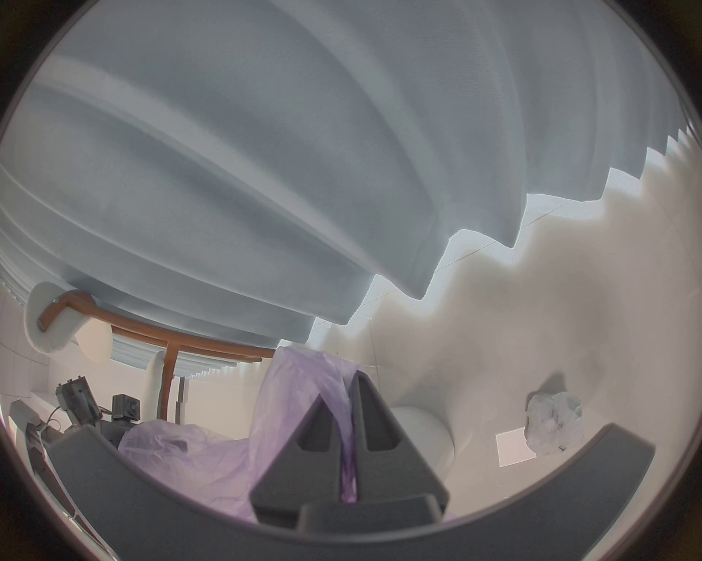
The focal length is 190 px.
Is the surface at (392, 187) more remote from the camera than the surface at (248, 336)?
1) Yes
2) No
2
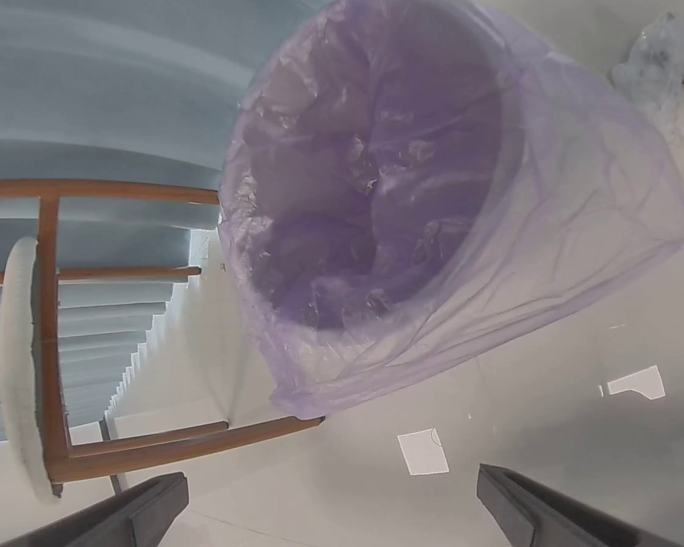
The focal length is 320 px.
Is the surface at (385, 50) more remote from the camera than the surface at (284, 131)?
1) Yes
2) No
2
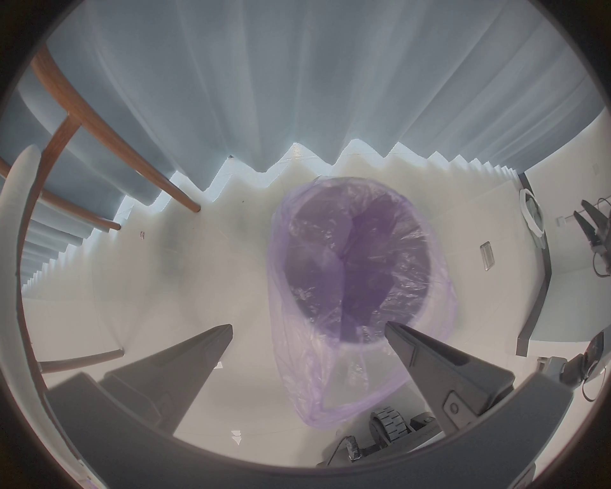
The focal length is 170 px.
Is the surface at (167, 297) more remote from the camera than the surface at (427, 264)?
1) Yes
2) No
1
